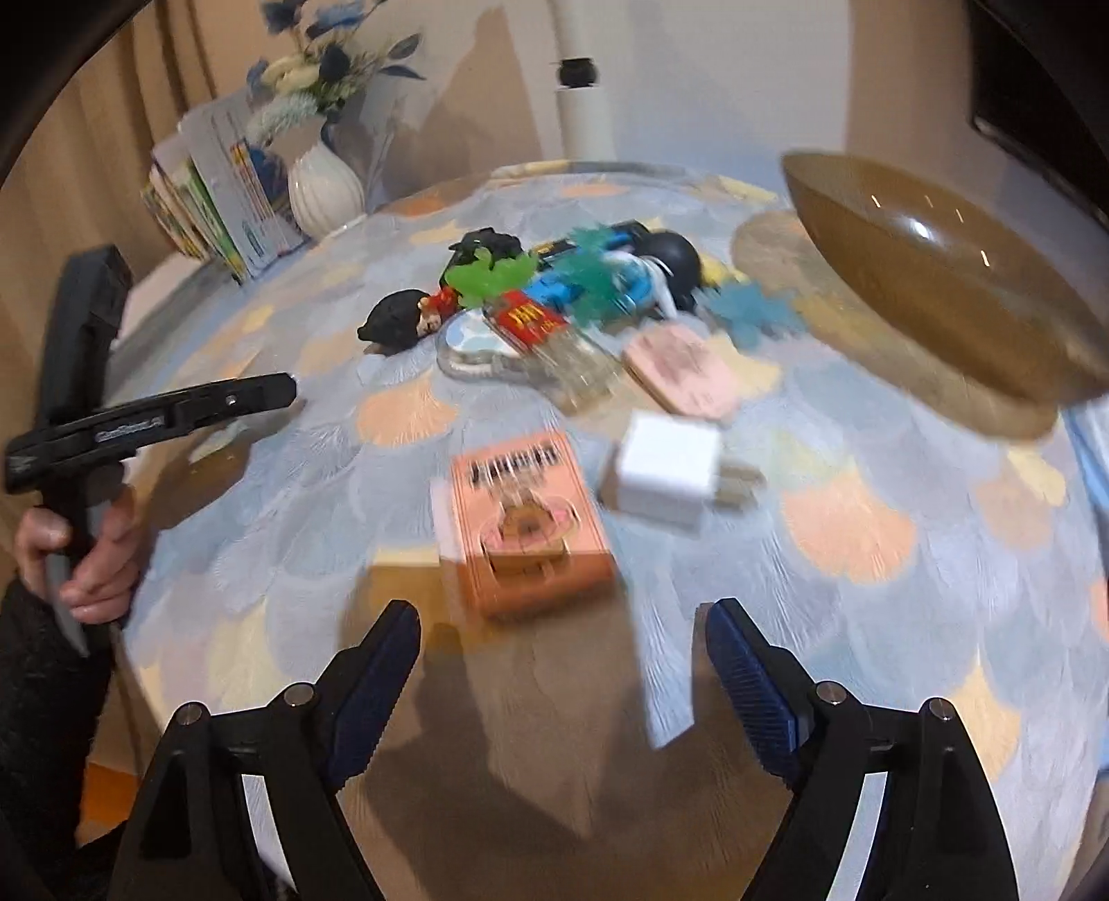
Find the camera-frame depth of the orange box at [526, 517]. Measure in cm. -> approx. 12.2cm
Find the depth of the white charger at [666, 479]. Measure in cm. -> approx. 12.1cm
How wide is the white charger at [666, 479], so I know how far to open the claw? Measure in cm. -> approx. 3.6cm
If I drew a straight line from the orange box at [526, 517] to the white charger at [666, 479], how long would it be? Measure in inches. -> approx. 1.6in
